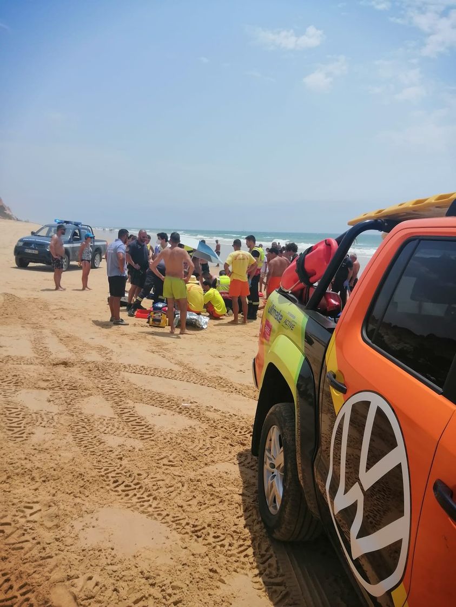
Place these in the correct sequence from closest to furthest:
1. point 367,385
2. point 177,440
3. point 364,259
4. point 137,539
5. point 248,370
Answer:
point 367,385, point 137,539, point 177,440, point 248,370, point 364,259

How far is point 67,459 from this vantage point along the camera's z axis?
350 centimetres

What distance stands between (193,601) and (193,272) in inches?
399

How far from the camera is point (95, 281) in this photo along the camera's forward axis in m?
16.0

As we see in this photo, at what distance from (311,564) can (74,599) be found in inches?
49.3

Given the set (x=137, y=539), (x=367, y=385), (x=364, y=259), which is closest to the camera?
(x=367, y=385)

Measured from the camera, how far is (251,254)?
11172 mm

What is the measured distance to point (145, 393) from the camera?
16.6 ft

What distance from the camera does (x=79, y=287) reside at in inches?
553

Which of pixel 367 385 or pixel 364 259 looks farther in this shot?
pixel 364 259

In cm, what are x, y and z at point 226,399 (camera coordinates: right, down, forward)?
(-1, 108, 510)

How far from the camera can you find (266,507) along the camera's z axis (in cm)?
276

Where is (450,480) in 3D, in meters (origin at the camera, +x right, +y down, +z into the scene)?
(0.59, 0.47, 1.21)

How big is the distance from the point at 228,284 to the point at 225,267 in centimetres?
54

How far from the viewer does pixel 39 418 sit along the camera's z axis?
4.19m

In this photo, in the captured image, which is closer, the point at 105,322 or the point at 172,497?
the point at 172,497

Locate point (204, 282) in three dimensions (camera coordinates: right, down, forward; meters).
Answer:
(-0.61, -0.55, 11.69)

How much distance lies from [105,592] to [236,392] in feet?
10.5

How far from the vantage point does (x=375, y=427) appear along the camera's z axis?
1.64 m

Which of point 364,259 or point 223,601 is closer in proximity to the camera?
point 223,601

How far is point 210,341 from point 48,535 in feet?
18.6

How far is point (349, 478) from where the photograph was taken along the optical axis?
1.78 m

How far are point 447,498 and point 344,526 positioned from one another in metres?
0.70
